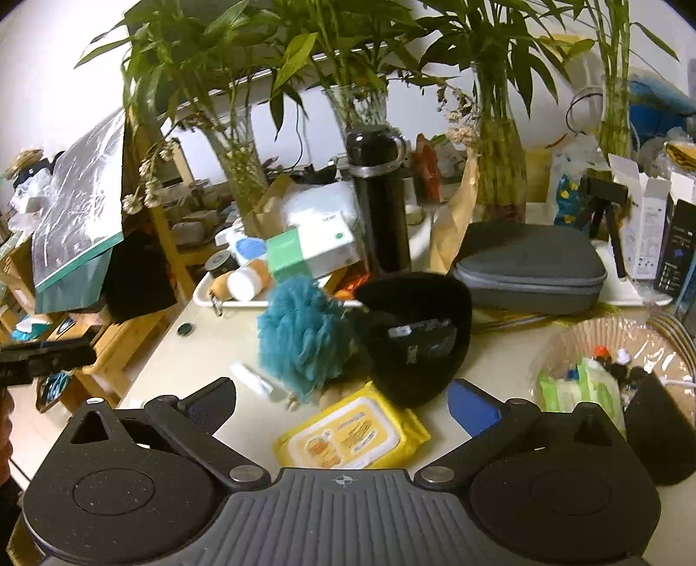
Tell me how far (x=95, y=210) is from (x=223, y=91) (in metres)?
0.443

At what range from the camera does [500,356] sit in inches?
14.33

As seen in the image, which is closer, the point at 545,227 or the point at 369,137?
the point at 369,137

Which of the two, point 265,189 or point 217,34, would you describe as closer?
point 217,34

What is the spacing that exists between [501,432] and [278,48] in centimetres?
60.6

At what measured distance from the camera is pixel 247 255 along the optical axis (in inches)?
23.27

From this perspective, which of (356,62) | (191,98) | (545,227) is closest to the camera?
(356,62)

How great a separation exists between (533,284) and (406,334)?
168 millimetres

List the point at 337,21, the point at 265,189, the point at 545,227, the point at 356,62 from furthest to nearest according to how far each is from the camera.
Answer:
the point at 265,189 → the point at 545,227 → the point at 356,62 → the point at 337,21

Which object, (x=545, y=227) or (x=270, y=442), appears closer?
(x=270, y=442)

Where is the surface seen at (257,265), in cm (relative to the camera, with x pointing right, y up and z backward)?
(-14.4, 6.3, -53.5)

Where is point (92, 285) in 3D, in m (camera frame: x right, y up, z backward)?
(-0.575, 0.040, -0.589)

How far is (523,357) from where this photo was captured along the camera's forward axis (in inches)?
13.88

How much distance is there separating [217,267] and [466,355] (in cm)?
45.7

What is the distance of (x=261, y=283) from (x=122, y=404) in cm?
31.8

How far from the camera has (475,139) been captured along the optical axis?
33.3 cm

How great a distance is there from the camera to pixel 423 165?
0.780 m

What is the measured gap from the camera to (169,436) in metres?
0.062

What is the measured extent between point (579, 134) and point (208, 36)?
98.9 centimetres

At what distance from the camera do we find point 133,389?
17.92 inches

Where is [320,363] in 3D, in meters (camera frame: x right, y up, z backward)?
(-0.024, -0.063, -0.336)

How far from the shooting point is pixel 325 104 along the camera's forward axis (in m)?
0.958

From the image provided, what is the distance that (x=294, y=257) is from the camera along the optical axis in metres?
0.471
